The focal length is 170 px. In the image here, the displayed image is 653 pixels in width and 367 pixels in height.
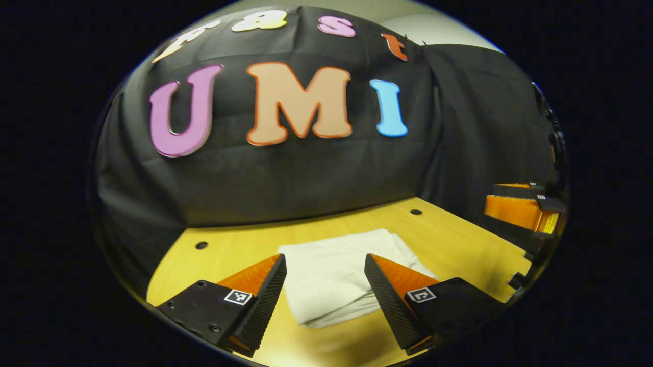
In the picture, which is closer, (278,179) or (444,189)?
(278,179)

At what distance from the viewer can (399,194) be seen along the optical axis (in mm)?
725

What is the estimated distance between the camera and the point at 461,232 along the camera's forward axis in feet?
1.387

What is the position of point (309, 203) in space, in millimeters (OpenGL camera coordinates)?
(-61, -74, -592)

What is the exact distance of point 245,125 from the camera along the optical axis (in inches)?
16.12

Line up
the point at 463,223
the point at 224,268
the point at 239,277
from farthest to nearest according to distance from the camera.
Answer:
the point at 463,223
the point at 224,268
the point at 239,277

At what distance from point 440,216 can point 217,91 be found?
38.02 inches

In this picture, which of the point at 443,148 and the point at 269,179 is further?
the point at 443,148

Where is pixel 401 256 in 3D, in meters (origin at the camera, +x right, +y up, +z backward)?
(0.192, -0.205, -0.350)

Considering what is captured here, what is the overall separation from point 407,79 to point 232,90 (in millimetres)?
711

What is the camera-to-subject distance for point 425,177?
759 mm

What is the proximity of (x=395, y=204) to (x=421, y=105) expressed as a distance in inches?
22.46

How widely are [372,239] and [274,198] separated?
355mm

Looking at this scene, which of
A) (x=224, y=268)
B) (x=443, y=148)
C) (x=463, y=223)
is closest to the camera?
(x=224, y=268)

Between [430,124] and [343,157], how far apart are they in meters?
0.533

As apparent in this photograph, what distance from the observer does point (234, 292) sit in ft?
0.206

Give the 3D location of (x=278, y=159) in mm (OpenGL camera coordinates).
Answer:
(-148, 95, -491)

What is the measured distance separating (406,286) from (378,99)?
0.645m

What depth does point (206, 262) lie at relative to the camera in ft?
1.142

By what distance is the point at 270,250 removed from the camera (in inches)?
17.56

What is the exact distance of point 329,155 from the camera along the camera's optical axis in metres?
0.541

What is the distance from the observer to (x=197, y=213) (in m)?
0.483

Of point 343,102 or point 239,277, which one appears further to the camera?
point 343,102
